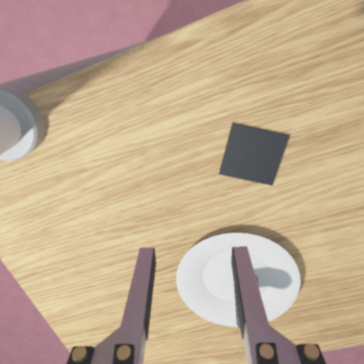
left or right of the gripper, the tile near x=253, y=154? right
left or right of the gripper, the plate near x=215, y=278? right
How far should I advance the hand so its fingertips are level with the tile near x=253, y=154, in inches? 8.1
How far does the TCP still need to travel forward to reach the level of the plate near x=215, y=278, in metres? 0.185
